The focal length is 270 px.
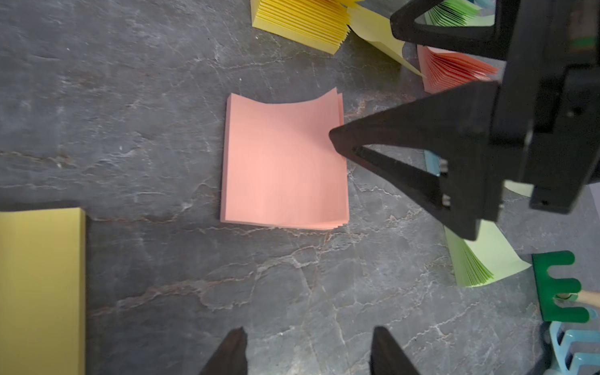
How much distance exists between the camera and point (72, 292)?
0.367 feet

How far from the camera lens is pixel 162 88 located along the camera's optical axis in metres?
0.160

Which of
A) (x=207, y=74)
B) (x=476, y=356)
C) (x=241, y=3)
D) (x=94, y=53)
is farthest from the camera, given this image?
(x=476, y=356)

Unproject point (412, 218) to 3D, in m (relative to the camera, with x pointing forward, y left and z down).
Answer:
(0.240, -0.100, 0.026)

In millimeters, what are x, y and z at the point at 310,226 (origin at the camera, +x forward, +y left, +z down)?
(181, -7, 24)

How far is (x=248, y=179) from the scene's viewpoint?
6.60 inches

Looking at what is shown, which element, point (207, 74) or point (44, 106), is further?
point (207, 74)

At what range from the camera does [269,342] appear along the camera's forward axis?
0.506ft

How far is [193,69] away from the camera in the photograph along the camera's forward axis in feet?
0.565

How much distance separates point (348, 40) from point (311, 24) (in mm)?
56

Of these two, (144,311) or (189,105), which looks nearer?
(144,311)

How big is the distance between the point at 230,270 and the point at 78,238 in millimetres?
70

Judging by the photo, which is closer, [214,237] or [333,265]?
[214,237]

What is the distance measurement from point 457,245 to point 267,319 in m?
0.189

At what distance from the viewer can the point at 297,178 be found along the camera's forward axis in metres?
0.178

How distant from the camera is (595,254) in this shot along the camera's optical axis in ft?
1.495

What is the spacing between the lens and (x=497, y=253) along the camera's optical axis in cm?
25.2

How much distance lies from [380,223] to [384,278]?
40 millimetres

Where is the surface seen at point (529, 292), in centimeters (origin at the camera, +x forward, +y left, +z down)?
(31.1, -26.6, 11.4)

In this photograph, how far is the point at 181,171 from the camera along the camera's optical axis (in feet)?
0.504

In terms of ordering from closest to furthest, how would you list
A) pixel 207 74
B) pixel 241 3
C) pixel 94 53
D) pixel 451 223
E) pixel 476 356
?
pixel 451 223, pixel 94 53, pixel 207 74, pixel 241 3, pixel 476 356

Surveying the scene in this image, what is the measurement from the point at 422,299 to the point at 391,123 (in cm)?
17.1

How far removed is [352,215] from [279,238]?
6.5 centimetres
